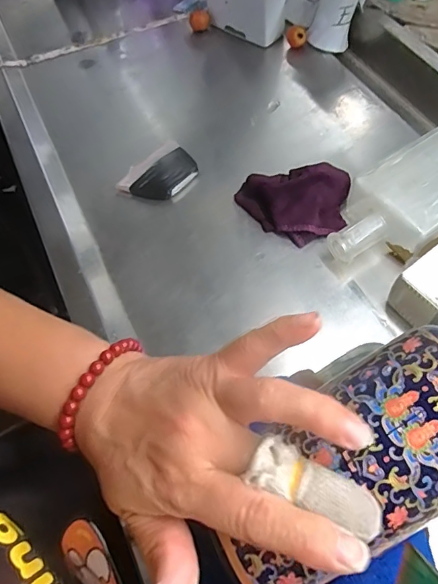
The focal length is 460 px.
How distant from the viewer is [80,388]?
0.837 feet

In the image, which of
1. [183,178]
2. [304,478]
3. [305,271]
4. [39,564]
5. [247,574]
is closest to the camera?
[304,478]

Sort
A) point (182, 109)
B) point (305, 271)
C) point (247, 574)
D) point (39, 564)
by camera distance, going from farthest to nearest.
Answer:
point (182, 109)
point (305, 271)
point (39, 564)
point (247, 574)

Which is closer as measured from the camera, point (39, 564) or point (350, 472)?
point (350, 472)

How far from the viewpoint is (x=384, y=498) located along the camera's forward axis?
0.218m

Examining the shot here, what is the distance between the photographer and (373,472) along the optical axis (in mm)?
218

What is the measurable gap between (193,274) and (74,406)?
0.652 ft

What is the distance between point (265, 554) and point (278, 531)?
0.148 feet

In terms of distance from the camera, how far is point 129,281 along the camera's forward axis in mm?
429

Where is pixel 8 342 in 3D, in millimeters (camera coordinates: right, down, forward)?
(-119, 27, 277)

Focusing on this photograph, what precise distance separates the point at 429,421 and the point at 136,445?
14.0 centimetres

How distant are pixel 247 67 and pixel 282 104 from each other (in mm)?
91

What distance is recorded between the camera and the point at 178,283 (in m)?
0.426

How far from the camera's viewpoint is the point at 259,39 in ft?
1.932

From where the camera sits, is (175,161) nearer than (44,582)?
No

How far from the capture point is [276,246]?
438mm

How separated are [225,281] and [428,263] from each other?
0.581 feet

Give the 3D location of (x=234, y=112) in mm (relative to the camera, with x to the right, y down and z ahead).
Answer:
(19, -218, 541)

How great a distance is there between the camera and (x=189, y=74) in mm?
590

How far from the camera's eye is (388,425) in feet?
0.728

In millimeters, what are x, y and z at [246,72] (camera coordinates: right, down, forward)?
(36, -288, 580)

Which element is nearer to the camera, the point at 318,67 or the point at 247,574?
the point at 247,574

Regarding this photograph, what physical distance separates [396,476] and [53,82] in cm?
62.2
